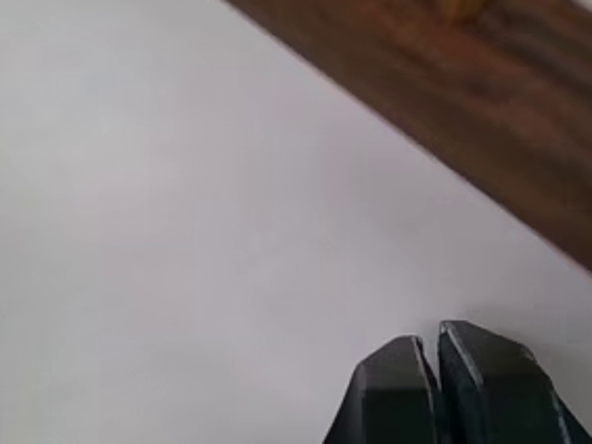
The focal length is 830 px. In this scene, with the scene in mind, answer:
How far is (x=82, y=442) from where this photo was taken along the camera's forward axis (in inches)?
4.44

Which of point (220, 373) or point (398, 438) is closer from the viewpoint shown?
point (398, 438)

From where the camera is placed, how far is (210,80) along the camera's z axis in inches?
5.57

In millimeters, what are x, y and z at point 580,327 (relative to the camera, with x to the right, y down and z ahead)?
(38, 14, 107)

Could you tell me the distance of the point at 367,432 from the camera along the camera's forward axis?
0.070 meters

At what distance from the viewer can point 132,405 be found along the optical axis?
11.4cm

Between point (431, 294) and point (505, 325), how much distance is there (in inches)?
0.44

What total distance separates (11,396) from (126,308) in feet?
0.066

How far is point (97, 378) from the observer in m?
0.117

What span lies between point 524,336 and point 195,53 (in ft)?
0.244

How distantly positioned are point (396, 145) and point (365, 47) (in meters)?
0.015

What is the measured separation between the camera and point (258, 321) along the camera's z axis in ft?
0.382

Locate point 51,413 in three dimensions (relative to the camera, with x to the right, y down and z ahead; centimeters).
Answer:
(-3.4, 2.7, 11.6)

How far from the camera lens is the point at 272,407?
4.33 inches

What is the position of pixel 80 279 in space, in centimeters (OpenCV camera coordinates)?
(-3.2, 0.9, 12.5)

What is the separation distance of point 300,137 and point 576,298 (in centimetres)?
4.9

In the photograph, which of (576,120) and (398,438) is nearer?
(398,438)

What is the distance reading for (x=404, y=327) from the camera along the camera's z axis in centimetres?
11.2

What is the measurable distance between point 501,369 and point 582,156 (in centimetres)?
3.9

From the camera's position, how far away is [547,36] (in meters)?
0.114
